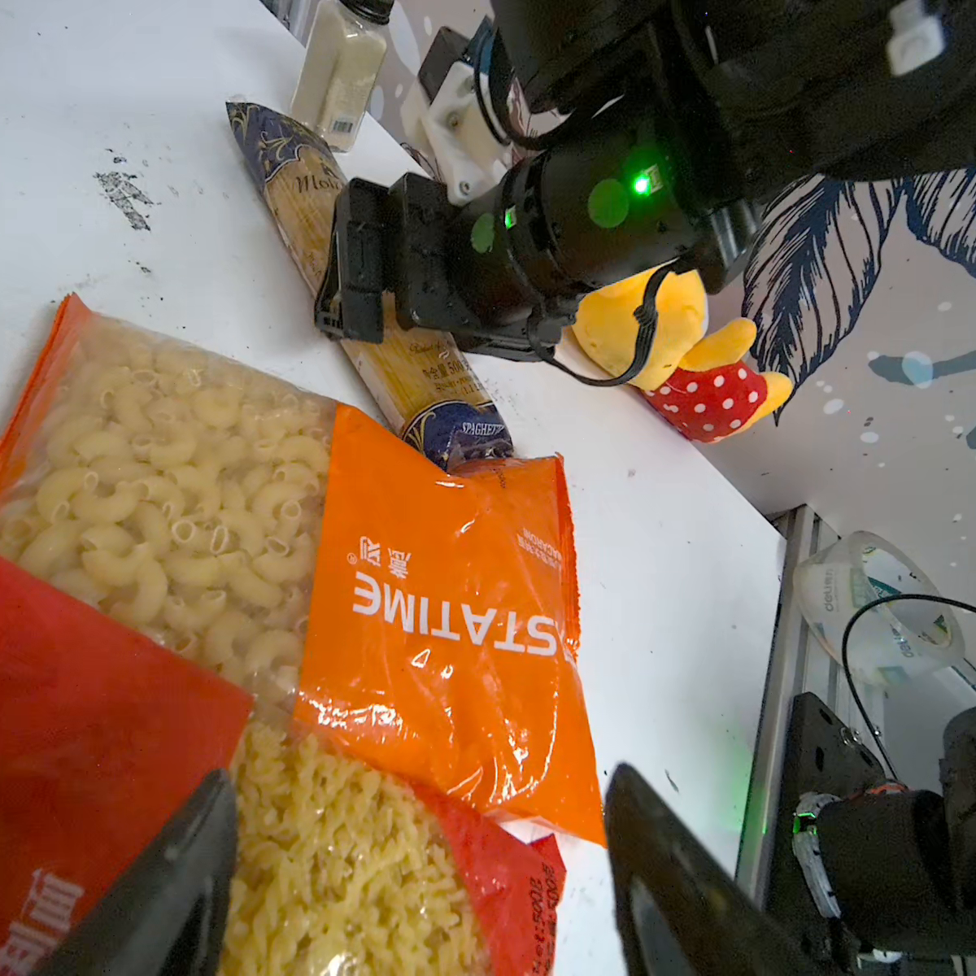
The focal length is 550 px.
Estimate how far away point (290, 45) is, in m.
0.517
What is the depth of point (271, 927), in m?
0.145
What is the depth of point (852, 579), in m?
0.407
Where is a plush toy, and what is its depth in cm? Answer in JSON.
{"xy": [700, 384], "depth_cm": 44.1}
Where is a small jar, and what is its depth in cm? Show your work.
Position in the image: (348, 45)
Edges: (305, 59), (376, 78)
Size in pixels = √((376 − 305)² + (78 − 59)²) = 73 px
Real size ≈ 5.4 cm
Distance = focal length × real size ÷ size in pixels = 550 × 5.4 ÷ 73 = 40.7 cm
